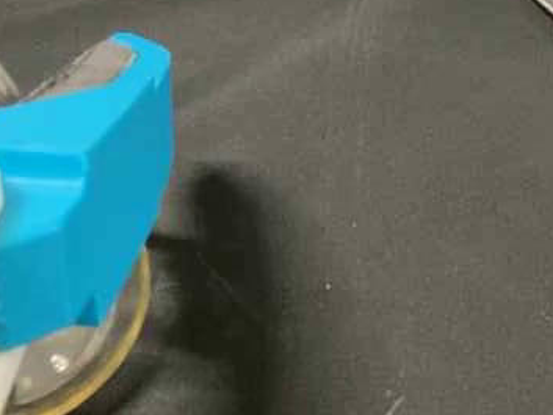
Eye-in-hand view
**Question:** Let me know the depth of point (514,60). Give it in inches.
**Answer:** About 10.4 inches.

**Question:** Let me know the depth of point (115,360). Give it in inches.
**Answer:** About 6.8 inches.

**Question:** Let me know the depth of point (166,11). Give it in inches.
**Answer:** About 11.7 inches.

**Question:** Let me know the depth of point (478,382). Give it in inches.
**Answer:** About 7.0 inches.

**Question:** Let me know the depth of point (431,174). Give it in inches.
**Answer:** About 8.9 inches.

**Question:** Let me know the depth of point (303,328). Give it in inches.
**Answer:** About 7.5 inches.

